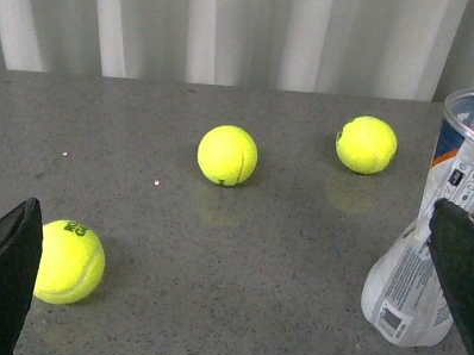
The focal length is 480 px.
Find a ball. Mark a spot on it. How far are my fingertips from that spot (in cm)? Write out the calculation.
Where the fingertips would meet: at (230, 220), depth ≈ 10.2 cm
Ball: at (72, 267), depth ≈ 36.8 cm
Ahead = object depth − fingertip depth = 36.8 − 10.2 = 26.6 cm
Right of the fingertips ≈ -9.9 cm
Down from the fingertips ≈ 9.3 cm
Straight-line distance = √(ahead² + right² + down²) = √(26.6² + (-9.9)² + 9.3²) = 29.9 cm
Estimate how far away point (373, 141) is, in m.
0.543
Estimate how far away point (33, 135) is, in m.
0.607
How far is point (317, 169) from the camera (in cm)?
57.7
